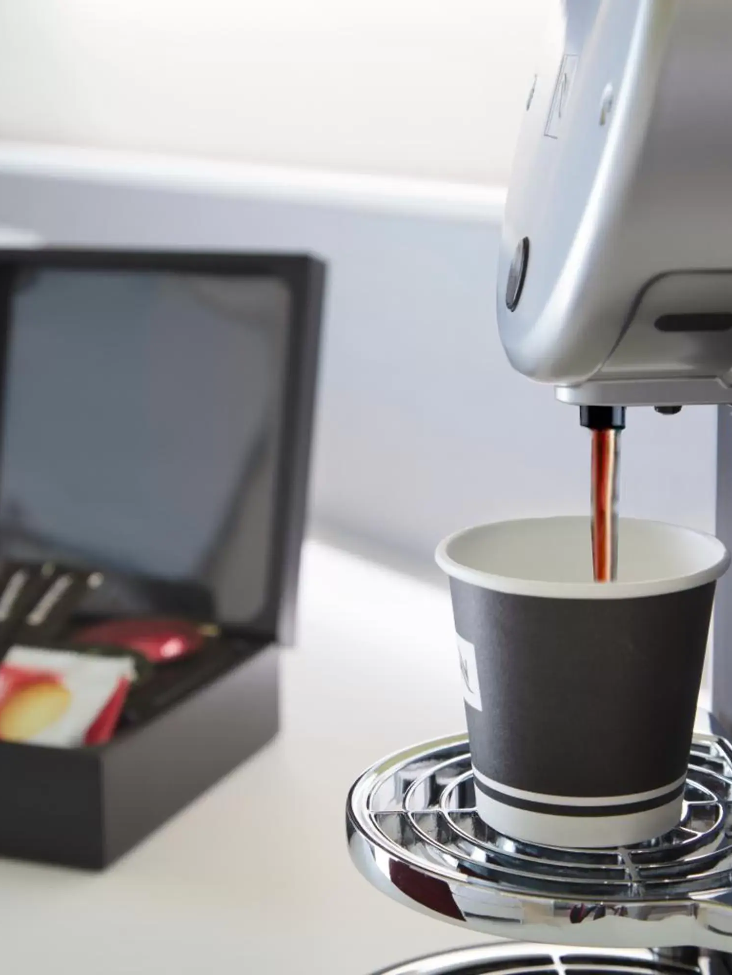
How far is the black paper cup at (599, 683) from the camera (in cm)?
43.6
